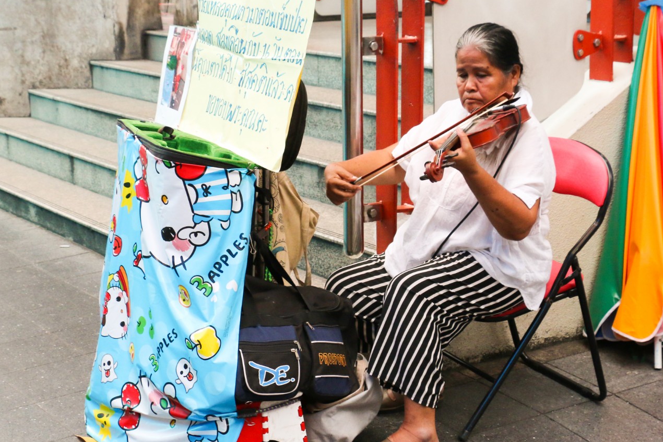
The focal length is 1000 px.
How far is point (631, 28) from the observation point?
398 centimetres

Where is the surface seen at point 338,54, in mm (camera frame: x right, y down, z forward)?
(41, -969, 5840)

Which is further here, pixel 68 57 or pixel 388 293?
pixel 68 57

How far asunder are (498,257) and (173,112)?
1.15 meters

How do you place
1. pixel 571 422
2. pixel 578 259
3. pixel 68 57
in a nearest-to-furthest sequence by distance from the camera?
pixel 571 422 → pixel 578 259 → pixel 68 57

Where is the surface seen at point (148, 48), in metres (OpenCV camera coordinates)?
(-1.40, -1.32, 7.68)

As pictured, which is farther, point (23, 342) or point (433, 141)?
point (23, 342)

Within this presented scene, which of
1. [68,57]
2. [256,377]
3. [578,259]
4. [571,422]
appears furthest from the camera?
[68,57]

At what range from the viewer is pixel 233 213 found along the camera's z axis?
284 cm

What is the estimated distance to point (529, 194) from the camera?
118 inches

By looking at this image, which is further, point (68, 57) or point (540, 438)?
point (68, 57)

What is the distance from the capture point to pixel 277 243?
10.7ft

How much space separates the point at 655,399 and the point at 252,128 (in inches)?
68.1

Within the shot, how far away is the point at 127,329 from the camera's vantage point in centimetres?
318

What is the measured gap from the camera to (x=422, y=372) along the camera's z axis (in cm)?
304

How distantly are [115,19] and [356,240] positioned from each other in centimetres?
441

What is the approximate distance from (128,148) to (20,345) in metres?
1.35

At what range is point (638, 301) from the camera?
374 cm

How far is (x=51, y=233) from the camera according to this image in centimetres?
578

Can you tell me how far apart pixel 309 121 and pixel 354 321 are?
2580 mm

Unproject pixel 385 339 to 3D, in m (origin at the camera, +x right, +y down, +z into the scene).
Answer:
(0.16, 0.36, 3.05)

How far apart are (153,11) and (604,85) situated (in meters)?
4.55

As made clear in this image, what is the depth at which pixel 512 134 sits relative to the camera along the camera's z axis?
122 inches
